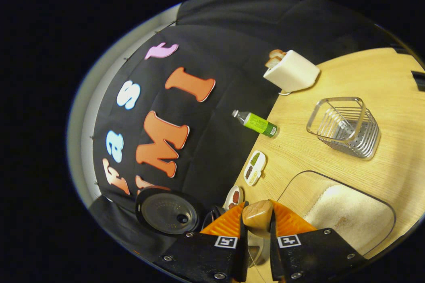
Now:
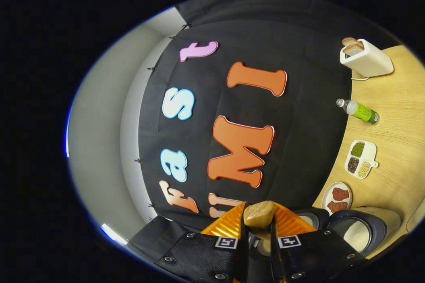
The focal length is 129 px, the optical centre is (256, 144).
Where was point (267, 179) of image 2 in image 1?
[181, 171]
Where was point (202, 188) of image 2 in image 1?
[131, 170]
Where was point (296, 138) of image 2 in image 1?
[206, 140]
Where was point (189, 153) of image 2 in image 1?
[125, 137]
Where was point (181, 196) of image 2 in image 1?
[117, 176]
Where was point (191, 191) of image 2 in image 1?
[124, 172]
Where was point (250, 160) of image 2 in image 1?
[167, 152]
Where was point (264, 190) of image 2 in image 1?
[178, 181]
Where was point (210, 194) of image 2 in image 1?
[137, 177]
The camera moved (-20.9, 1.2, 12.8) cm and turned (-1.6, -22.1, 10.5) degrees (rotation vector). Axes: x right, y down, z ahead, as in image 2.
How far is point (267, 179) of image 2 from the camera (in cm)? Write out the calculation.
Match in image 1: (181, 171)
Lens distortion: too large to triangulate
Depth by eye ≈ 67.8 cm
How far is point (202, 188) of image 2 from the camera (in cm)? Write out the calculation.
Match in image 1: (131, 170)
Lens distortion: too large to triangulate
Depth by eye ≈ 70.8 cm
